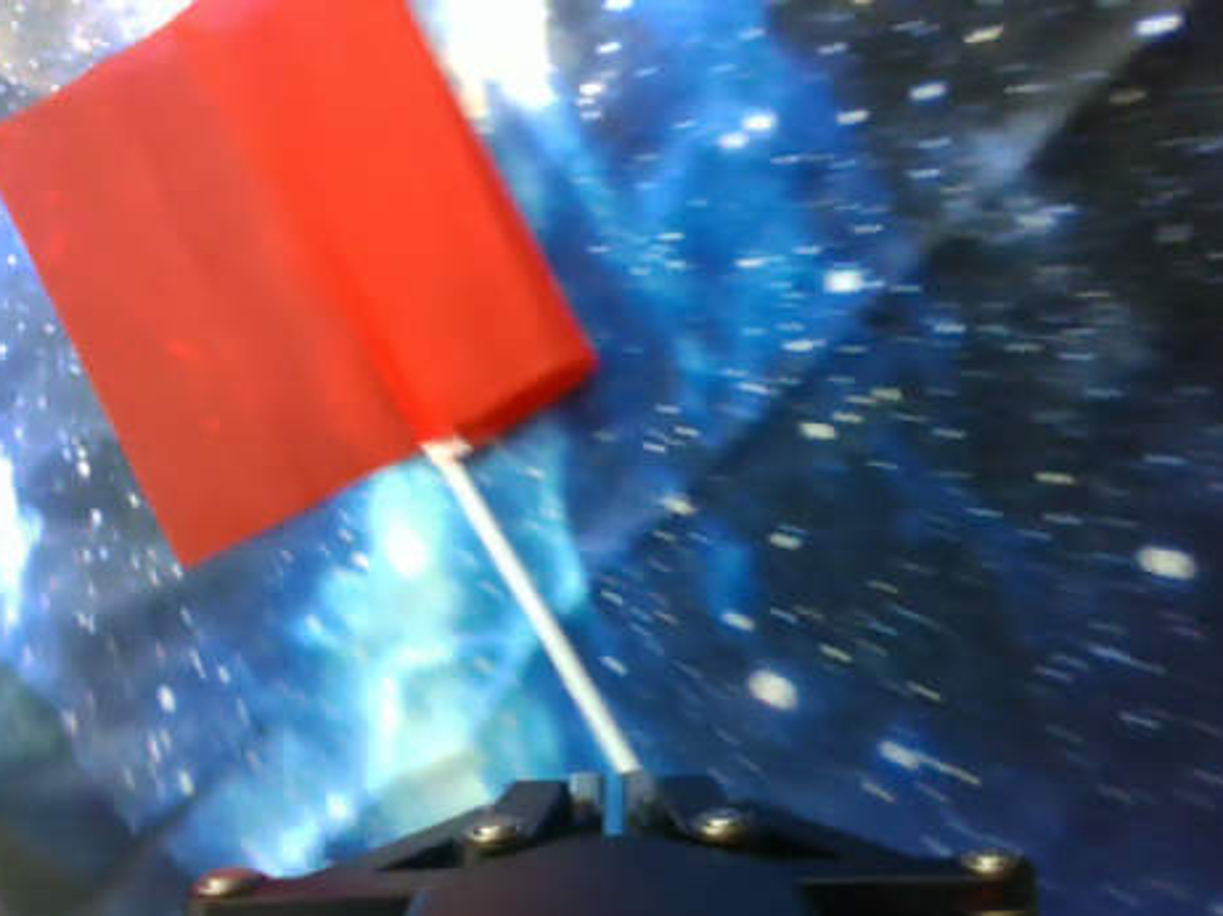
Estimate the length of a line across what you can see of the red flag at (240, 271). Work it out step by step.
True span ≈ 13.2 cm
Edges: (80, 352), (483, 150)
Span in pixels = √((483 − 80)² + (352 − 150)²) = 451 px
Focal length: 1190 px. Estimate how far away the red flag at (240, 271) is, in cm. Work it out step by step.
Distance from the camera = focal length × true span / span in pixels = 1190 × 13.2 / 451 = 34.8 cm
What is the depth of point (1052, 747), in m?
0.335
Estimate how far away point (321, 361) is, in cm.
34.5
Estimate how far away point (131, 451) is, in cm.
34.6
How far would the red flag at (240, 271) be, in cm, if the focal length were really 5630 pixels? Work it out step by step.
Distance from the camera = focal length × true span / span in pixels = 5630 × 13.2 / 451 = 164.8 cm
